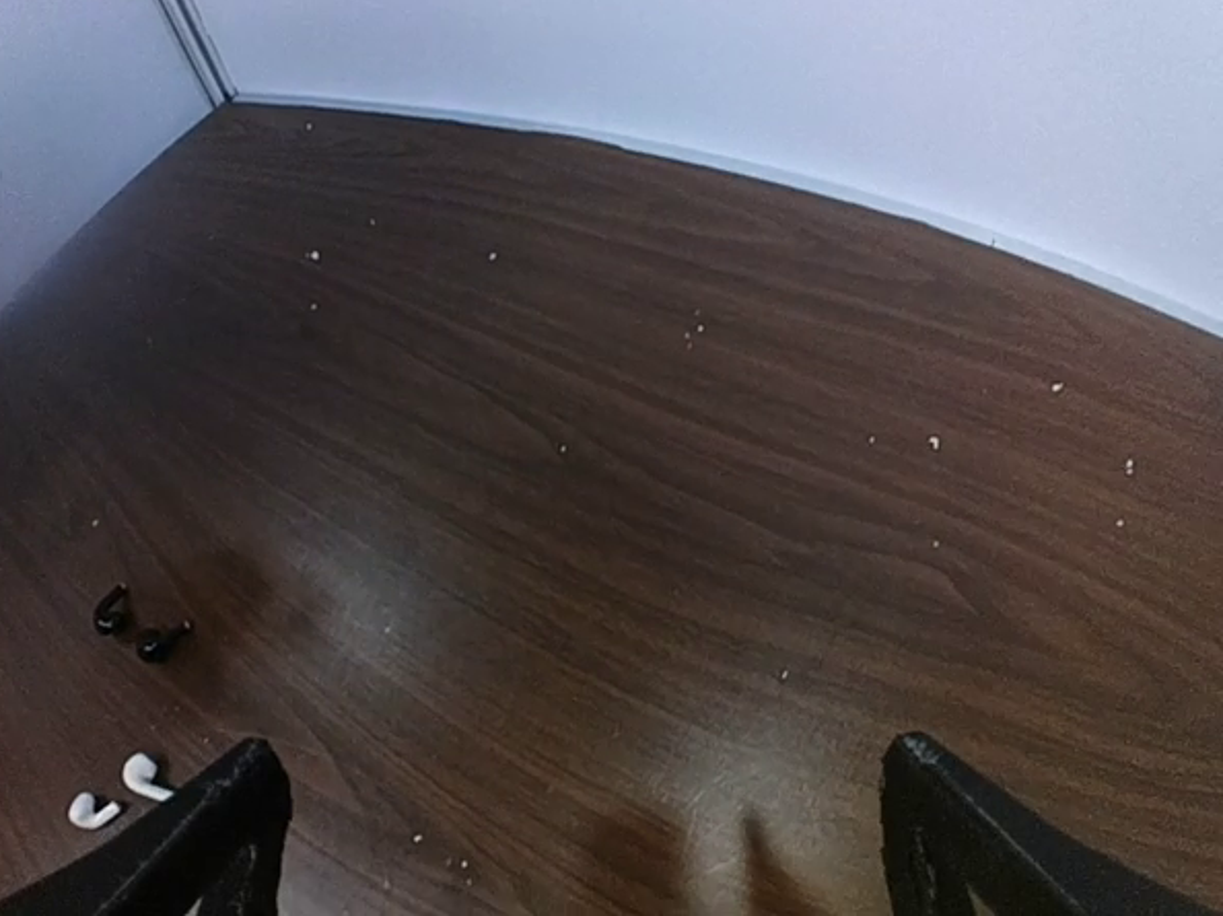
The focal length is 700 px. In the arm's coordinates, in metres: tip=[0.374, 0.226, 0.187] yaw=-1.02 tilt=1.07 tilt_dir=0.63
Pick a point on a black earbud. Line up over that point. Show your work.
Black earbud: at (114, 608)
Going straight down, the gripper lands at: (659, 838)
Error right in the image: about -0.288 m
Error up in the image: about 0.101 m
Image right, in the arm's axes = (cos(yaw), sin(yaw)) = (cos(-1.02), sin(-1.02)) = (0.523, -0.852)
Image up, in the arm's axes = (-sin(yaw), cos(yaw)) = (0.852, 0.523)
Move = error right * image right + error up * image up = -0.288 * (0.523, -0.852) + 0.101 * (0.852, 0.523) = (-0.065, 0.298) m
Target = tip + move = (0.374, 0.226) + (-0.065, 0.298) = (0.309, 0.524) m
Length of the move = sqrt((-0.065)^2 + 0.298^2) = 0.305 m
Lined up to begin with (within 0.02 m)? 0.305 >= 0.02, so no
